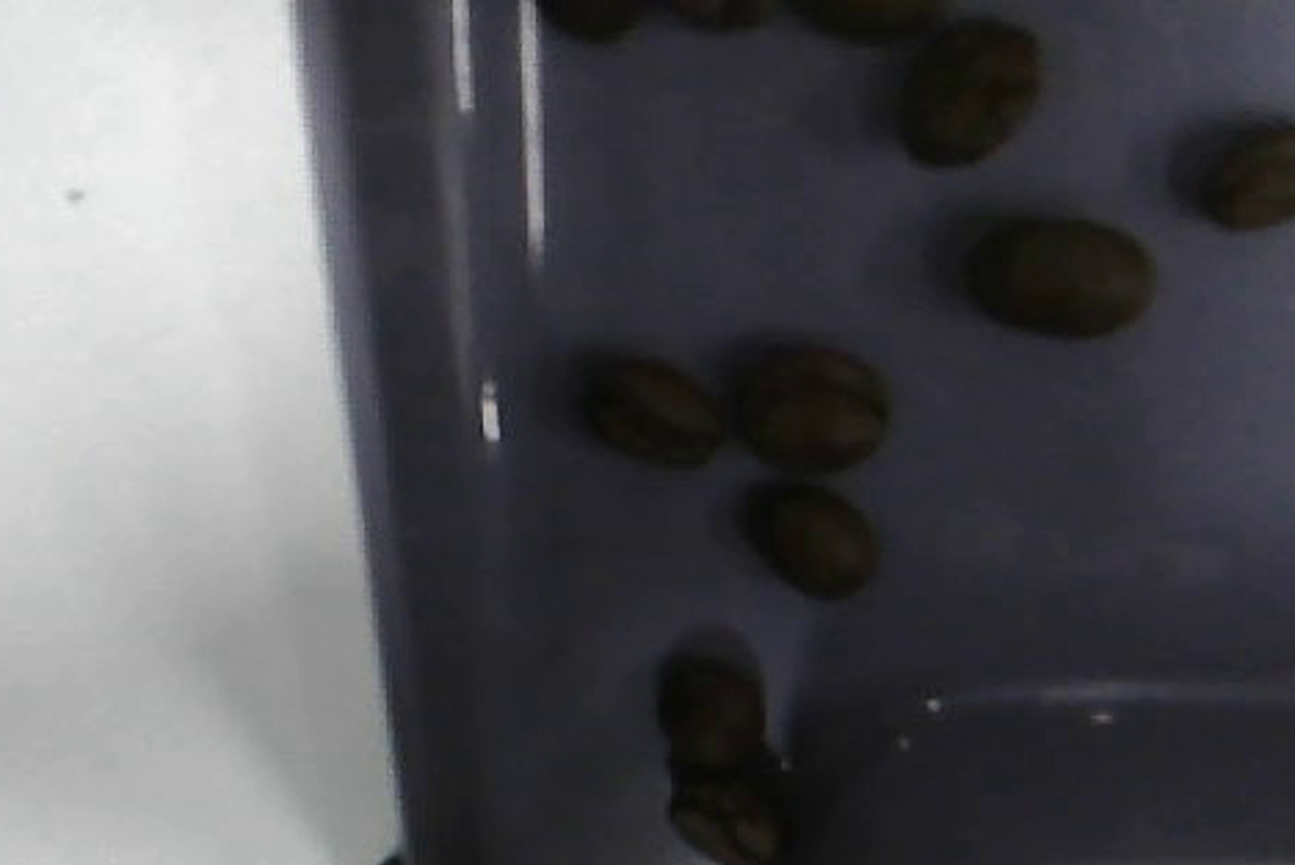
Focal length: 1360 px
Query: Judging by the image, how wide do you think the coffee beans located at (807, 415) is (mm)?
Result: 11 mm
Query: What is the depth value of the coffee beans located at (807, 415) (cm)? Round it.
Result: 9 cm
